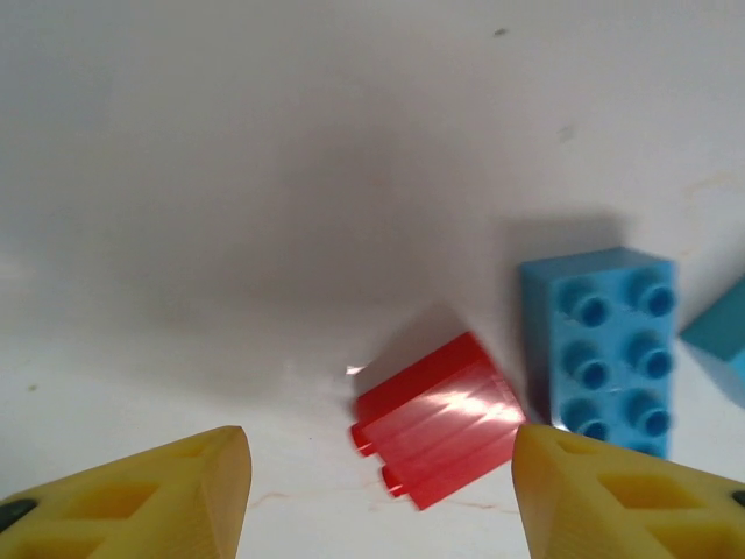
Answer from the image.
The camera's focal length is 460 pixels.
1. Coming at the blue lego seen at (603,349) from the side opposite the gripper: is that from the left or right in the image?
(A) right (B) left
(A) right
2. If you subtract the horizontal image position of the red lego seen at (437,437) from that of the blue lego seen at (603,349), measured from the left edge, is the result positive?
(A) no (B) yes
(B) yes
